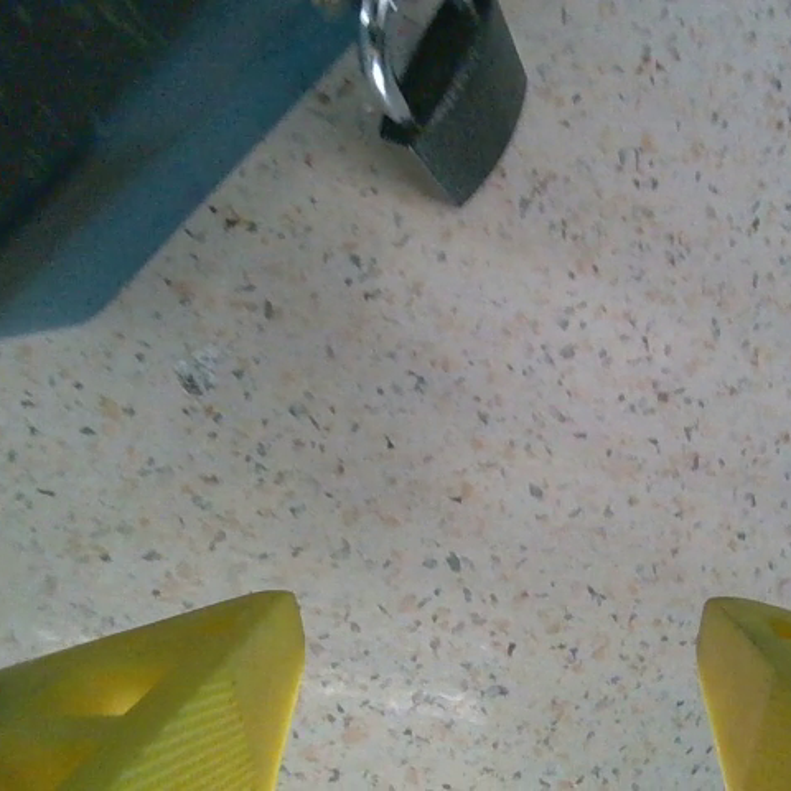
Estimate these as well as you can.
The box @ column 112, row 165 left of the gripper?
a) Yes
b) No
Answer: a)
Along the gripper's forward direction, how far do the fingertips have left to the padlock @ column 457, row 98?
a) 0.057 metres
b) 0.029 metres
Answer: a)
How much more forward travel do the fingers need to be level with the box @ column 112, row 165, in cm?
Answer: 0.9 centimetres
